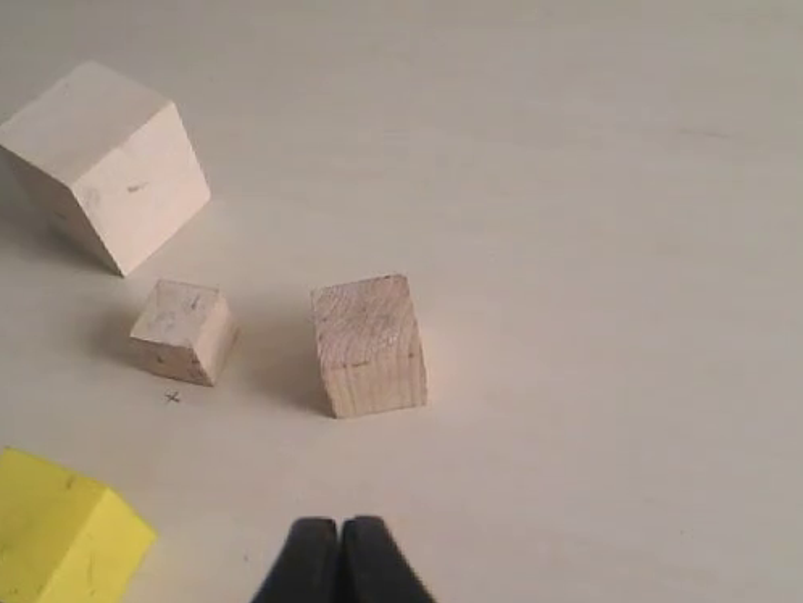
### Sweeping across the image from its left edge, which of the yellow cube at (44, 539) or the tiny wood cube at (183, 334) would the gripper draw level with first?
the yellow cube

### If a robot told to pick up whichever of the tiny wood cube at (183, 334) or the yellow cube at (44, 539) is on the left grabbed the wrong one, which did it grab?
the tiny wood cube

